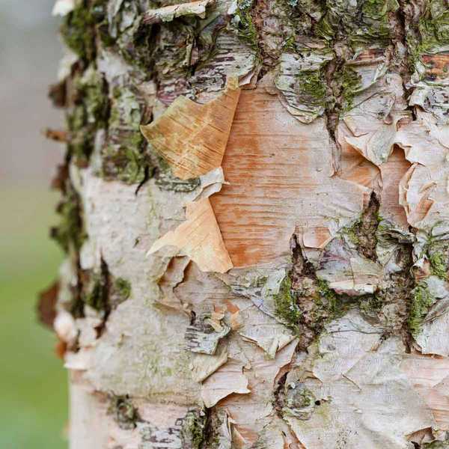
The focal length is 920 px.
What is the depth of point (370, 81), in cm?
53.9
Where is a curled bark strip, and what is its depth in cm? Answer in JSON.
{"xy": [194, 132], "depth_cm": 55.0}
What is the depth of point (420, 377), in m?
0.544
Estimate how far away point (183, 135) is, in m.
0.551
